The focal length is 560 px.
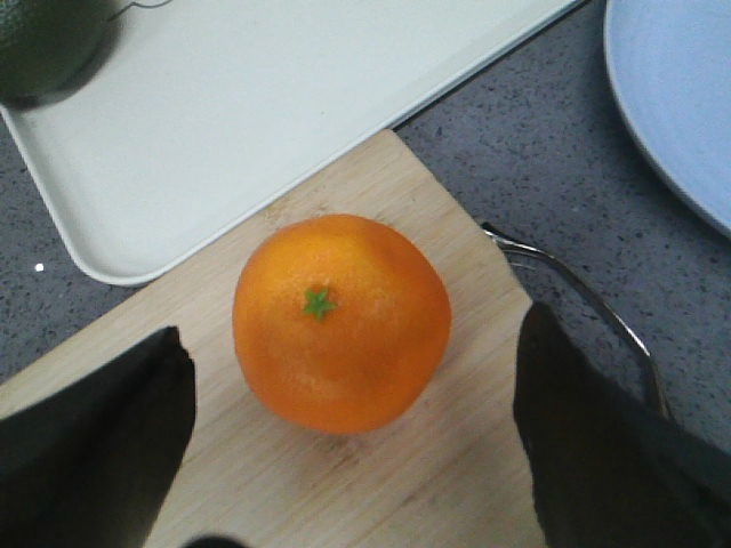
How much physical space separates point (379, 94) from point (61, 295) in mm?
177

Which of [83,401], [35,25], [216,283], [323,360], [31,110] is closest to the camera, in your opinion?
[83,401]

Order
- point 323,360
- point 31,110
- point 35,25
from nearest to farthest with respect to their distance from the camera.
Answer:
point 323,360, point 35,25, point 31,110

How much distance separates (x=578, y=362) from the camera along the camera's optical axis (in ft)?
0.307

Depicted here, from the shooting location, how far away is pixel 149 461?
3.66 inches

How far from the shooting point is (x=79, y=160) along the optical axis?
285mm

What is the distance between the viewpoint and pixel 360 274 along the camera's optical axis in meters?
0.172

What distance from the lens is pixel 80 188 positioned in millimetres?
277

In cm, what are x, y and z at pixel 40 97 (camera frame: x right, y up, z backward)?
(-17.5, 8.1, -30.3)

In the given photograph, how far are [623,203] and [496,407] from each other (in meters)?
0.108

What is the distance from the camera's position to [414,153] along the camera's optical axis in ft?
0.815

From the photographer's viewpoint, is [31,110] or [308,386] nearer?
[308,386]

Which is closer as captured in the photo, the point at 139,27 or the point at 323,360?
the point at 323,360

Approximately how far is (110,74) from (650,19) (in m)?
0.277

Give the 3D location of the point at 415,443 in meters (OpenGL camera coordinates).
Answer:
(0.018, -0.070, -0.203)

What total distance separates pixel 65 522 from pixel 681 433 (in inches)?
3.20

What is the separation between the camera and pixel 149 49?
309mm

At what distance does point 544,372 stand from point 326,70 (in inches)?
8.81

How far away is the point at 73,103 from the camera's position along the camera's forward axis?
0.300m

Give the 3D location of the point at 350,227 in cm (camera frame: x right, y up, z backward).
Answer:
(-0.5, 0.7, -18.3)

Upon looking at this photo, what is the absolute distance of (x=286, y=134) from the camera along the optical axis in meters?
0.275

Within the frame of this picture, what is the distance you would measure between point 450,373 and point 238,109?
170mm

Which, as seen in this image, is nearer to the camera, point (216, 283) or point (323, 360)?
point (323, 360)
